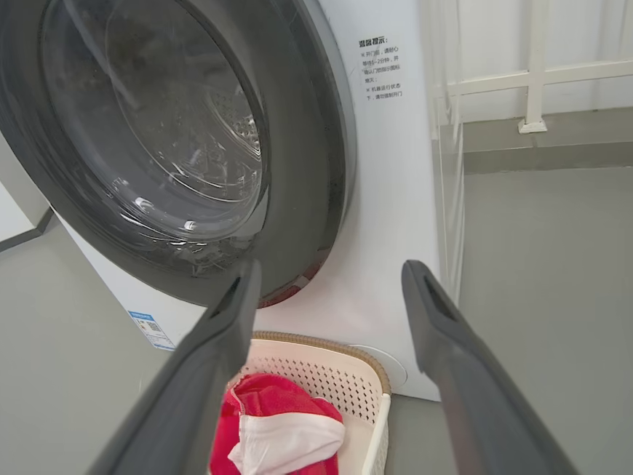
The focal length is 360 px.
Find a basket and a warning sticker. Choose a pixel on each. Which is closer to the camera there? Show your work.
Basket: at (331, 368), depth ~ 49.9 cm
Warning sticker: at (380, 54), depth ~ 27.9 cm
Depths: 27.9 < 49.9
Answer: warning sticker
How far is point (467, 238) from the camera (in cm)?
81.8
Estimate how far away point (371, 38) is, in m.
0.27
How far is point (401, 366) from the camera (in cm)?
47.2
